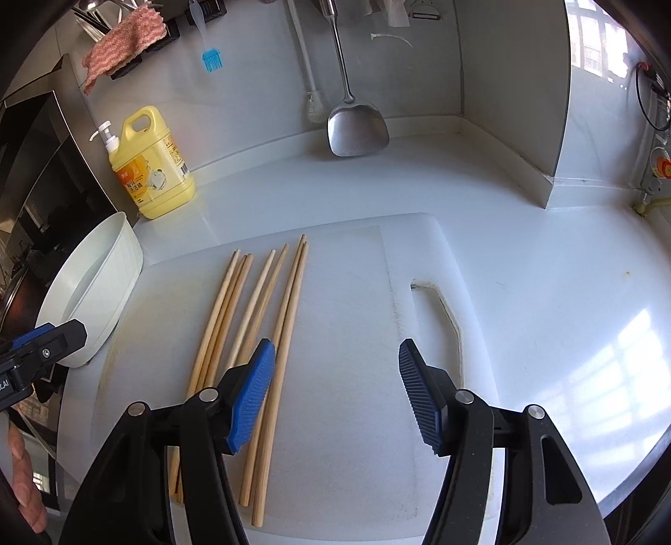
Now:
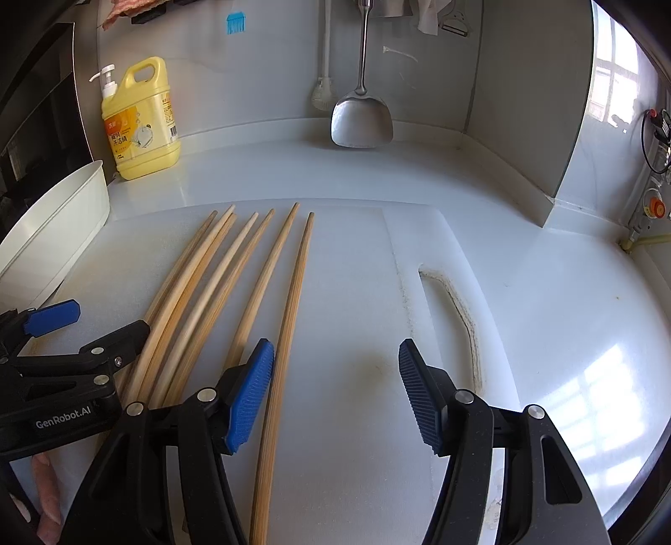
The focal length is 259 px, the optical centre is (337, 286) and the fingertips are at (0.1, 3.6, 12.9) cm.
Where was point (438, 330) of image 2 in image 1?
[427, 340]
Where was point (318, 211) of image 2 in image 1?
[321, 238]
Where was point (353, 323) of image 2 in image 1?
[352, 341]
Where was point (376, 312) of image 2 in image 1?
[371, 329]
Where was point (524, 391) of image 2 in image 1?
[514, 390]
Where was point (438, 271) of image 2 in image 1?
[430, 282]
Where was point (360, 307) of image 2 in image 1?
[358, 327]
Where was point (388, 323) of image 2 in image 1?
[381, 338]
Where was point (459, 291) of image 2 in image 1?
[448, 299]
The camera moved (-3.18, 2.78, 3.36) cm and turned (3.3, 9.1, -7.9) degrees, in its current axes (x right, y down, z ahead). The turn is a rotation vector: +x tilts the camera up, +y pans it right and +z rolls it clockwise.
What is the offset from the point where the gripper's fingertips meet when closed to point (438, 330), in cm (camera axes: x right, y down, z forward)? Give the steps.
In image 1: (427, 340)
Lens distortion: small
Without the rotation = (427, 340) rotated by (-3.3, -9.1, 7.9) degrees = (375, 362)
Parallax in x = 375 - 438 = -63 px
Pixels from centre = 375 - 337 = 38 px
Depth = (focal length × move right - pixels from centre × move ahead) / parallax = (259 × (-3.18) - 38 × 3.36) / (-63) = (-823.62 - 127.68) / (-63) = -951.3 / (-63) = 15.1 cm
Right of the camera ≈ 6.3 cm
Down from the camera ≈ 2.8 cm
From the fingertips = (right, down, depth) - fingertips = (6.3, 2.8, 15.1) - (0.1, 3.6, 12.9) = (6.2, -0.8, 2.2) cm
If I closed now, would that point be between the fingertips? no
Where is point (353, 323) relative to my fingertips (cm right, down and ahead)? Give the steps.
In image 1: (352, 341)
Lens distortion: small
Without the rotation = (352, 341) rotated by (-3.3, -9.1, 7.9) degrees = (302, 356)
Parallax in x = 302 - 353 = -51 px
Pixels from centre = 302 - 337 = -35 px
Depth = (focal length × move right - pixels from centre × move ahead) / parallax = (259 × (-3.18) - (-35) × 3.36) / (-51) = (-823.62 - (-117.6)) / (-51) = -706.02 / (-51) = 13.8 cm
Right of the camera = (x - centre x) × depth / focal length = (353 - 337) × 13.8 / 259 = 0.9 cm
Down from the camera = (y - centre y) × depth / focal length = (323 - 286) × 13.8 / 259 = 2.0 cm
From the fingertips = (right, down, depth) - fingertips = (0.9, 2.0, 13.8) - (0.1, 3.6, 12.9) = (0.8, -1.6, 0.9) cm
If I closed now, would that point be between the fingertips? maybe
